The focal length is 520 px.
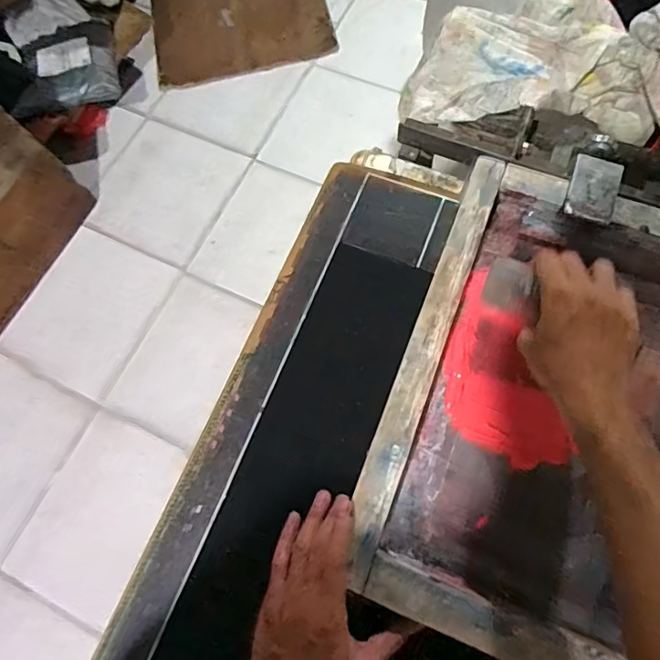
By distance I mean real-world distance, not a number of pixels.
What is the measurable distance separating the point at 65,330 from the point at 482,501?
134.2 cm

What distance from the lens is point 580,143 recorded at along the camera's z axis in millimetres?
619

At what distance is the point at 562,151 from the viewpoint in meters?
0.63

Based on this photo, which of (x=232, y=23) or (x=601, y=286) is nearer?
(x=601, y=286)

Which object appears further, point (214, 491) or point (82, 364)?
point (82, 364)

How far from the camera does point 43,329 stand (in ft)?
5.01

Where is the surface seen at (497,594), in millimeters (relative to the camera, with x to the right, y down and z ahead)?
(154, 234, 490)

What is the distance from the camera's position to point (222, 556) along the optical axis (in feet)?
1.81

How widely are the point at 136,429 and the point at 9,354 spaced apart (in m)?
0.42

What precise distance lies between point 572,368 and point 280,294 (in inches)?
13.08

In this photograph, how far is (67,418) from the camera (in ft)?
4.67

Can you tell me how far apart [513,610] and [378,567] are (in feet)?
0.41

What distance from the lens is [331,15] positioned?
5.478 ft

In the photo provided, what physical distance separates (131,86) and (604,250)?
161.1 centimetres

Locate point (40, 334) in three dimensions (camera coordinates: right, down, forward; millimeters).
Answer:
(-794, 0, 1519)

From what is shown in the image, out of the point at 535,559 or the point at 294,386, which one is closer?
the point at 535,559

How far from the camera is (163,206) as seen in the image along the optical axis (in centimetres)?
155.5

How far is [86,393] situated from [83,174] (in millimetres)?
694

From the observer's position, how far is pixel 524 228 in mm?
584

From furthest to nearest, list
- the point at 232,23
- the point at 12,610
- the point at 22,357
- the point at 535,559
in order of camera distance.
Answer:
the point at 232,23
the point at 22,357
the point at 12,610
the point at 535,559

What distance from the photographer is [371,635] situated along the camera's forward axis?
49.9cm

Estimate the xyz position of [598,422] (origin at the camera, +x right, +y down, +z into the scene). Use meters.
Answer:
(0.190, 0.063, 0.361)

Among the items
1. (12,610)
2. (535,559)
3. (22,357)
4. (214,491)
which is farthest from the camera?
(22,357)
